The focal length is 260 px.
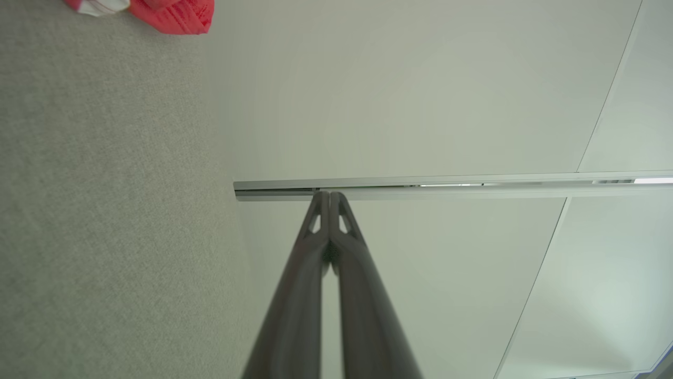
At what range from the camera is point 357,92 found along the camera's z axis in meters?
0.633

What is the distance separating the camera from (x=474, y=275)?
875 millimetres

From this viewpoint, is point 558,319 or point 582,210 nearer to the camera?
point 582,210

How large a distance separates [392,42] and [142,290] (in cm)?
63.3

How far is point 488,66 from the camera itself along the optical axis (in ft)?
1.998

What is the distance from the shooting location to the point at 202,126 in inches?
11.67

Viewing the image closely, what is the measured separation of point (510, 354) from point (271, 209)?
3.735 feet

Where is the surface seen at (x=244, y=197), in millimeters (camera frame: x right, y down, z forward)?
(-267, 43, 750)

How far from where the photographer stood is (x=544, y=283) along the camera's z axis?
877 mm

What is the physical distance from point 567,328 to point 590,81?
3.076 ft

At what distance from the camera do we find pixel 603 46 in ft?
1.903

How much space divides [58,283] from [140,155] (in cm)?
10.2

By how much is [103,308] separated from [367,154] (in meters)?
0.611

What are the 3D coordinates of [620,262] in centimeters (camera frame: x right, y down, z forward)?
(99.3, 28.1, 83.7)

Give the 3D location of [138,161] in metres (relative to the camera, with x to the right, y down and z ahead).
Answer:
(-0.156, -0.016, 0.198)

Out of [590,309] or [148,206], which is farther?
[590,309]

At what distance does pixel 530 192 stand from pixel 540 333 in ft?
2.149

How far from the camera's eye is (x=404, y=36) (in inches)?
22.94

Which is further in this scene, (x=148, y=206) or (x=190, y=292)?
(x=190, y=292)

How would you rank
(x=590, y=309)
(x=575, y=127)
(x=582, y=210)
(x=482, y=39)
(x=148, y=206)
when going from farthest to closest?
(x=590, y=309), (x=582, y=210), (x=575, y=127), (x=482, y=39), (x=148, y=206)

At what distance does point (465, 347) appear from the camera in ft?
3.326

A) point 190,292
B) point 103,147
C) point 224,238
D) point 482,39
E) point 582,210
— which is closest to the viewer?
point 103,147

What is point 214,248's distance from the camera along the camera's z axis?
0.317 metres
